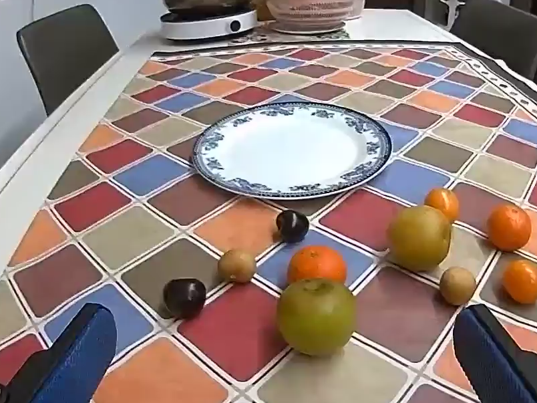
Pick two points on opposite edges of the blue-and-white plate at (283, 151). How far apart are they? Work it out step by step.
Actual size ≈ 21.6 cm
Opposite edges: (193, 154), (391, 146)
Size in the image = sqrt((391 - 193)^2 + (154 - 146)^2) = 198 px
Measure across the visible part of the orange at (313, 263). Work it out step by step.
Actual size ≈ 3.9 cm
Opposite edges: (287, 264), (344, 263)
Size in the image = sqrt((344 - 287)^2 + (264 - 263)^2) = 57 px
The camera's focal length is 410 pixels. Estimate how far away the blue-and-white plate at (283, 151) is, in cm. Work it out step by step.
Depth = focal length * actual size / size in the image = 410 * 21.6 / 198 = 44.7 cm
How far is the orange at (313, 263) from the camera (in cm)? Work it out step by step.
Depth = focal length * actual size / size in the image = 410 * 3.9 / 57 = 28.1 cm
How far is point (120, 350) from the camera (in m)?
0.25
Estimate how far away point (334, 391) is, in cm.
22.1
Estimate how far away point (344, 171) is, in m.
0.41
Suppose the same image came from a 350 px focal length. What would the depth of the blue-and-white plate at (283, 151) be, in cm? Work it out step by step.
Depth = focal length * actual size / size in the image = 350 * 21.6 / 198 = 38.2 cm
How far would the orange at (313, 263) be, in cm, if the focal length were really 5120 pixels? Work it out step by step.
Depth = focal length * actual size / size in the image = 5120 * 3.9 / 57 = 350.3 cm
